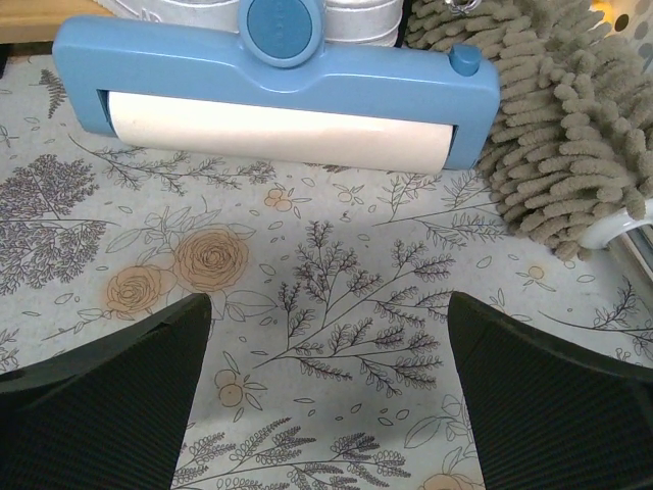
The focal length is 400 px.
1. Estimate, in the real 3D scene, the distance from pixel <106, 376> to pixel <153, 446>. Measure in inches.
1.3
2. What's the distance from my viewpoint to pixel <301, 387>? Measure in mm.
185
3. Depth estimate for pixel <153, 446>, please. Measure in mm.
101
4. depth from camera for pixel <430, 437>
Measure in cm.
17.8
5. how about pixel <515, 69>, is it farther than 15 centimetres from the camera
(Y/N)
Y
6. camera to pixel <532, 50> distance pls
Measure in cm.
22.3
